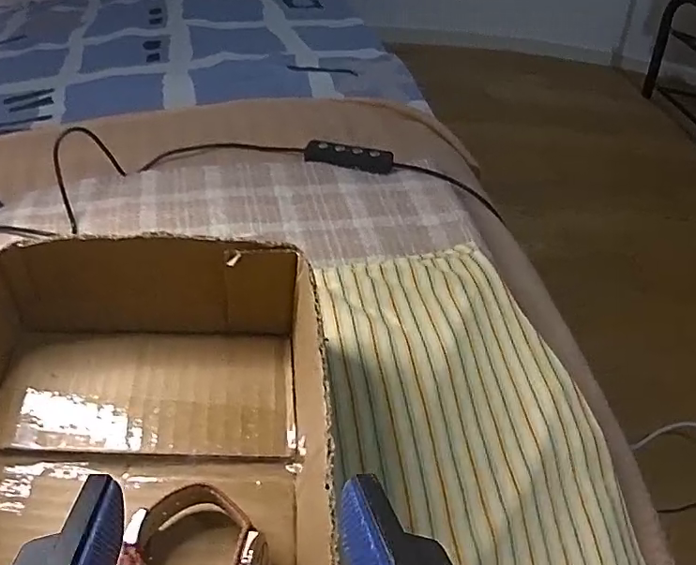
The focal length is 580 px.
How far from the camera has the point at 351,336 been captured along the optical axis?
0.312 metres

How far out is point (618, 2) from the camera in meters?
1.621

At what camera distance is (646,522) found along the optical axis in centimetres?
25.9

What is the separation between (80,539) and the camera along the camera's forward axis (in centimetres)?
8.2

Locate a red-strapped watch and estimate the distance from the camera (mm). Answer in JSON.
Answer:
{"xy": [204, 563], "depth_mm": 211}

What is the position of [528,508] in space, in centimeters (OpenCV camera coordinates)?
(8.8, 10.2, 24.7)

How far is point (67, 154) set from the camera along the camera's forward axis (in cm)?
44.3

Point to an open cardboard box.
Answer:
[311,376]

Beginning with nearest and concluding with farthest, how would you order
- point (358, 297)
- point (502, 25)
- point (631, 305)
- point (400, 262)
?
1. point (358, 297)
2. point (400, 262)
3. point (631, 305)
4. point (502, 25)

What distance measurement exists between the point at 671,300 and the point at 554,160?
42.9cm

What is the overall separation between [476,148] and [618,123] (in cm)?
53.5

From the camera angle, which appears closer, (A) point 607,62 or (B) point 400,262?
(B) point 400,262

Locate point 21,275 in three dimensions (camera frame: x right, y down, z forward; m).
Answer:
(-0.167, -0.007, 0.264)

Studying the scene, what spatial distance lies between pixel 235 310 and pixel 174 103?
0.341m

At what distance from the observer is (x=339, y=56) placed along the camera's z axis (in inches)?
26.54

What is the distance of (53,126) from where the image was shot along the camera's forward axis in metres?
0.479

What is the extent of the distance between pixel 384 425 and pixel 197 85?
0.453 meters

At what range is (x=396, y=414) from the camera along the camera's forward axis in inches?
10.96

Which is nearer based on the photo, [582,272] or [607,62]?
[582,272]
